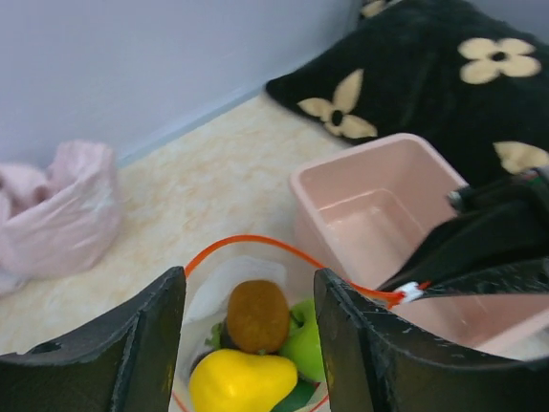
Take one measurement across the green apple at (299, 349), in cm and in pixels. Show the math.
True size ≈ 6.3 cm
Edge pixels: (293, 306), (304, 377)
Size in the image = √((304 − 293)² + (377 − 306)²) = 72 px
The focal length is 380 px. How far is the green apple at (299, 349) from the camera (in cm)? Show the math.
Distance = focal length × true size / size in the image = 380 × 6.3 / 72 = 33.2 cm
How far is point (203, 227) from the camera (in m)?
0.60
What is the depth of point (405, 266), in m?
0.28
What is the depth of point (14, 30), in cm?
44.6
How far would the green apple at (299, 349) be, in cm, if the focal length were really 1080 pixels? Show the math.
Distance = focal length × true size / size in the image = 1080 × 6.3 / 72 = 94.5 cm
